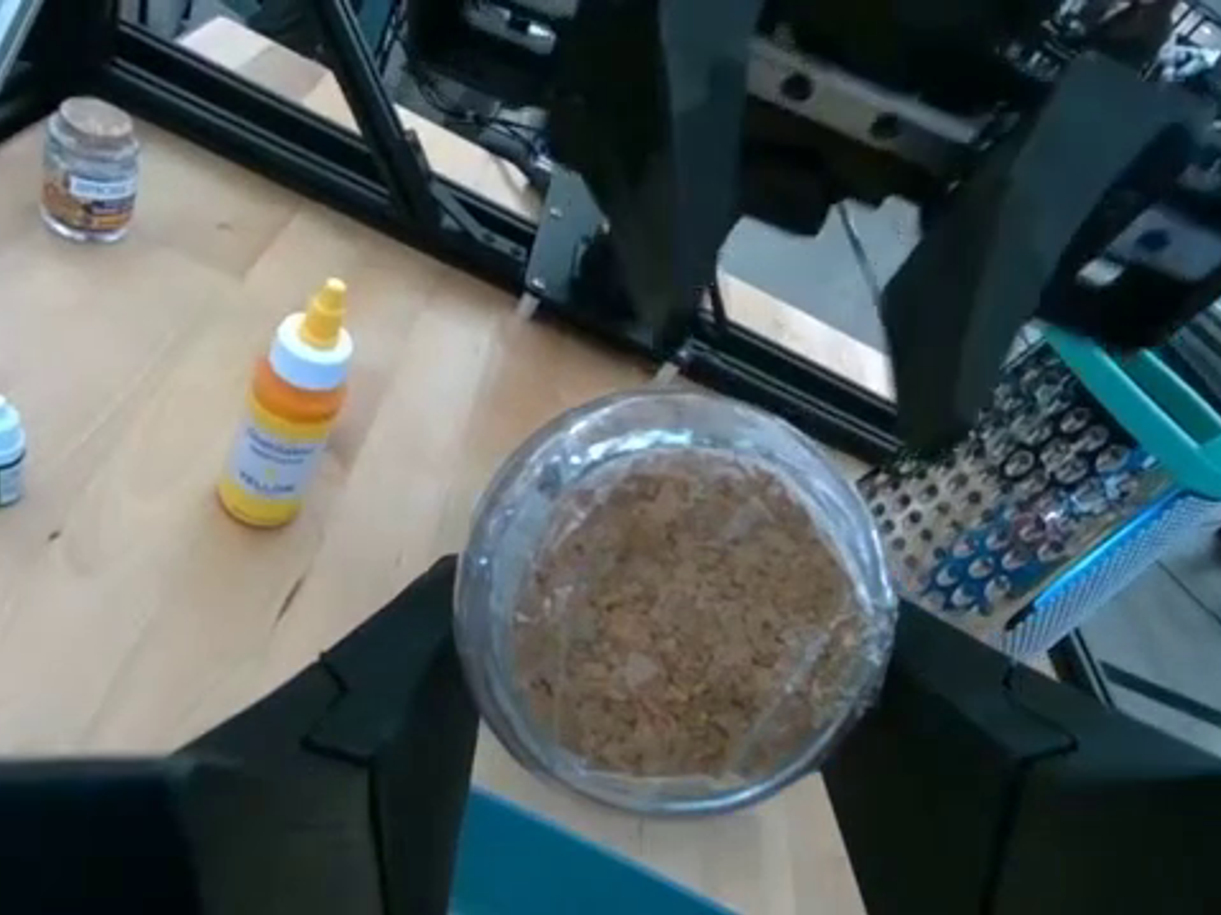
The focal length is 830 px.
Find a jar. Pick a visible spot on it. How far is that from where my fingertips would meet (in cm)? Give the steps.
Where the fingertips would meet: pixel (649, 595), depth ≈ 10.9 cm
Jar: pixel (93, 149), depth ≈ 38.7 cm
Ahead = object depth - fingertip depth = 38.7 - 10.9 = 27.8 cm
Right of the fingertips ≈ -23.4 cm
Down from the fingertips ≈ -16.2 cm
Straight-line distance = √(ahead² + right² + down²) = √(27.8² + (-23.4)² + (-16.2)²) = 39.8 cm
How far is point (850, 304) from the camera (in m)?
3.142
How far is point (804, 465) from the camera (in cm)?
6.9
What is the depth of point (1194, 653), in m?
2.542
